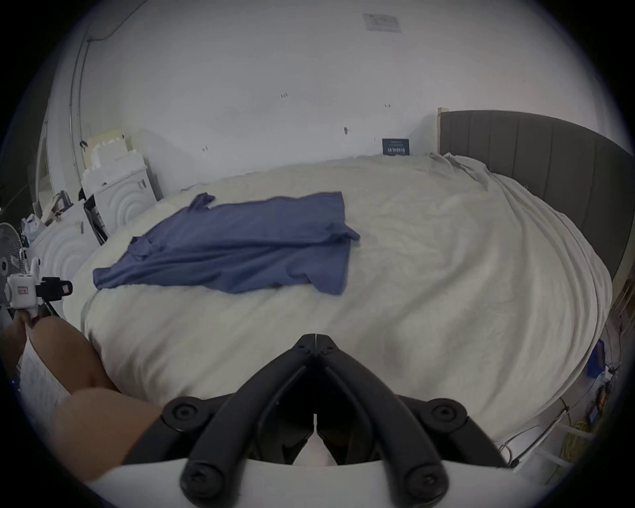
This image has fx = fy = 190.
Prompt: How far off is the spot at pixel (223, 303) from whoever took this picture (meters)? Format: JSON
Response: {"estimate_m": 0.212}

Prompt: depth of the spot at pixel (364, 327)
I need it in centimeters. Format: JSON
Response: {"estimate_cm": 16.6}

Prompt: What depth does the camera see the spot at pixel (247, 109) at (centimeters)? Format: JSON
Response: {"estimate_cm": 90.5}

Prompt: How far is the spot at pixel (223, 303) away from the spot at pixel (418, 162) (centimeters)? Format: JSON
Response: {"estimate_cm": 85.4}

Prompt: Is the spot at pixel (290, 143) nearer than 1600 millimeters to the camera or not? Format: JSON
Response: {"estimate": true}

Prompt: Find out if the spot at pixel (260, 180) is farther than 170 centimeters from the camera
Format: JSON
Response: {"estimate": false}

